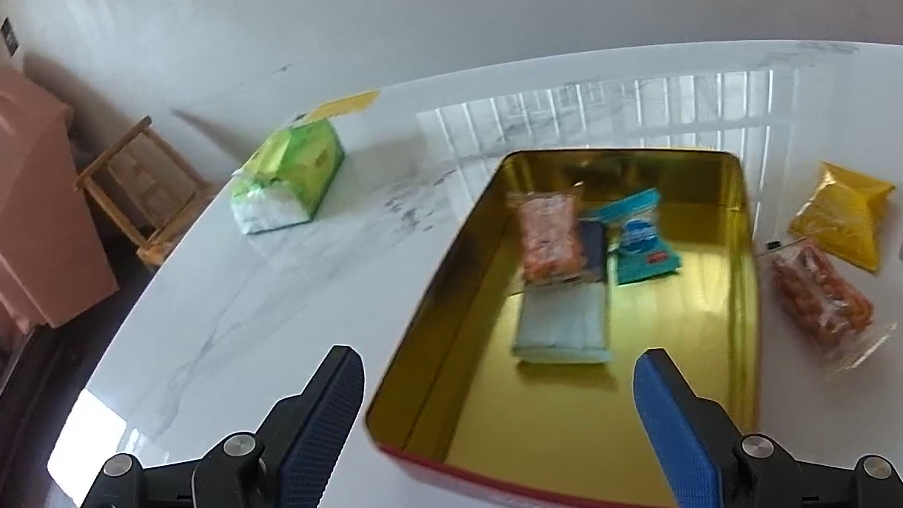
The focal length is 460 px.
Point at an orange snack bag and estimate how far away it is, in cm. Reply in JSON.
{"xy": [549, 237], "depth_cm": 28.2}
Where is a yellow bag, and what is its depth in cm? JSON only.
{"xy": [843, 215], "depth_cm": 25.5}
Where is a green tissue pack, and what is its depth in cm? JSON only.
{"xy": [287, 177], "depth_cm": 42.9}
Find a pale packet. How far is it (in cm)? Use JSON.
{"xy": [564, 327], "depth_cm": 25.0}
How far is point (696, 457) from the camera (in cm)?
7.2
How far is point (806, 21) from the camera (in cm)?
93.9
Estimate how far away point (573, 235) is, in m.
0.280
